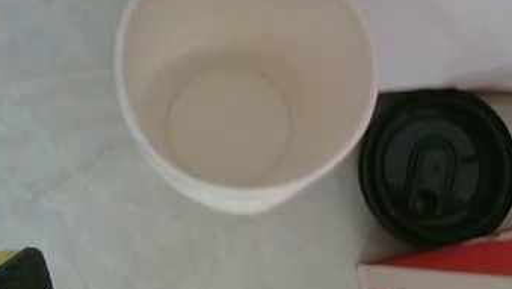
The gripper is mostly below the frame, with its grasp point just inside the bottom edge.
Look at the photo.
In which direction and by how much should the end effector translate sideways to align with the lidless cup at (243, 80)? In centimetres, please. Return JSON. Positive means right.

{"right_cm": -4.8}

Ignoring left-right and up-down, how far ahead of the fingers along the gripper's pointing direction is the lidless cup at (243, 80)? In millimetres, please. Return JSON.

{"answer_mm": 198}

